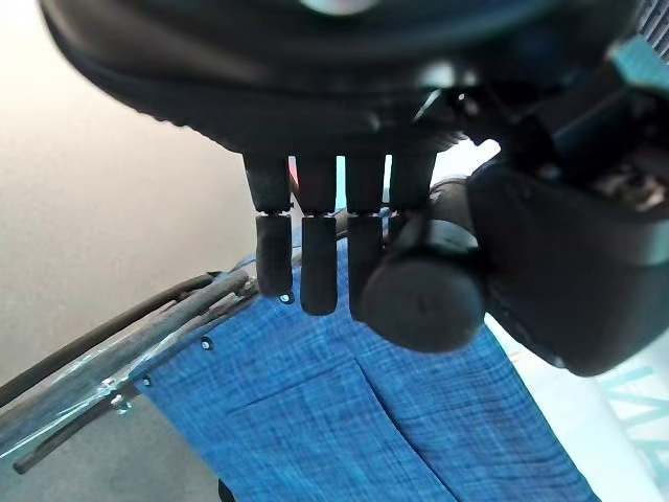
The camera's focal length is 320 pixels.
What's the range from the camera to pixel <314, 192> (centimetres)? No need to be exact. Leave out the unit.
11
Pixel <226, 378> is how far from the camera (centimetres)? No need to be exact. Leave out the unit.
31
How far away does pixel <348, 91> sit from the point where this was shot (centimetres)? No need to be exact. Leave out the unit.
6
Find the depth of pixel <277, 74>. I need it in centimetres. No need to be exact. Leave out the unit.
6
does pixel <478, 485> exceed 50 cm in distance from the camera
no
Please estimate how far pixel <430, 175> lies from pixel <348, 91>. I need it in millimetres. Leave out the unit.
45
